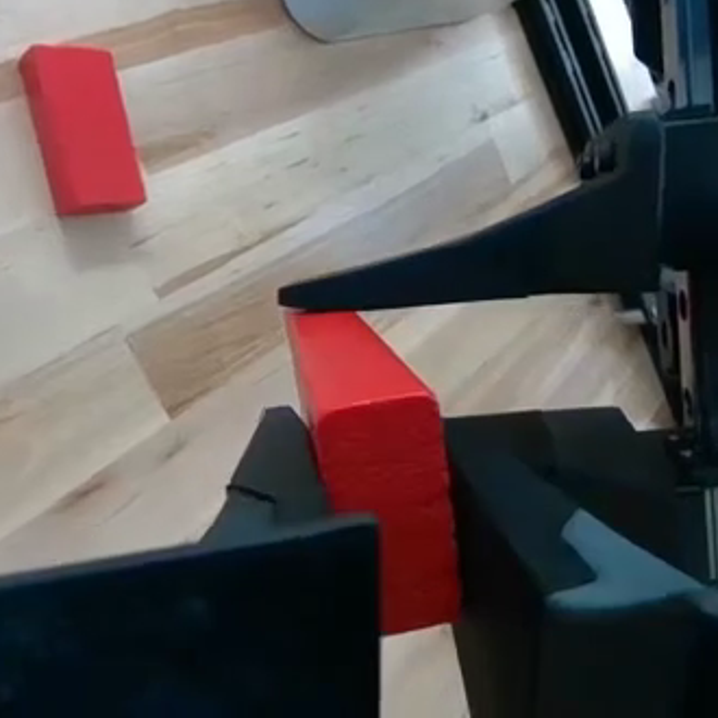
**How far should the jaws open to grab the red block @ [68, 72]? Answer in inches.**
1.3in.

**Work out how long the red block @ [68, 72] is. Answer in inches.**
2.4in.

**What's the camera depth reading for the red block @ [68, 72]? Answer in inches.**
10.1in.

